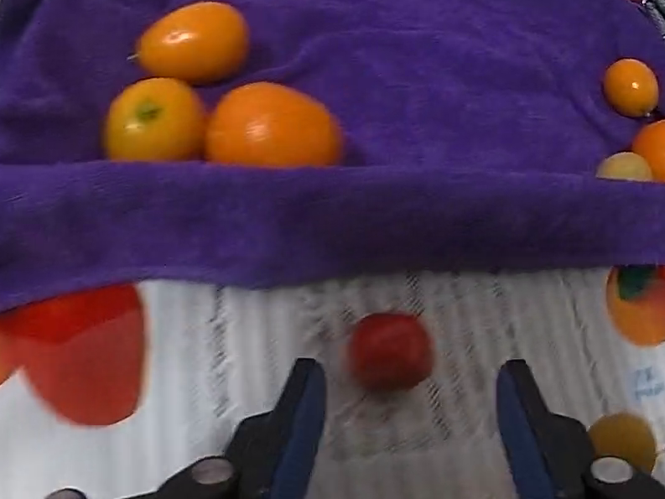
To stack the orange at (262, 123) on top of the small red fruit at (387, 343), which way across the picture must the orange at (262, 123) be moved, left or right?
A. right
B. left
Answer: A. right
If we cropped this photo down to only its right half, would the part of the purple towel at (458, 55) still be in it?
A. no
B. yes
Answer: B. yes
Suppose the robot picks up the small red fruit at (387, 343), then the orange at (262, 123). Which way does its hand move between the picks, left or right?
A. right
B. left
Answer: B. left
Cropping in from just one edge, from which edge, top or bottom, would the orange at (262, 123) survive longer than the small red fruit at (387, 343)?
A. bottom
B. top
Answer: A. bottom
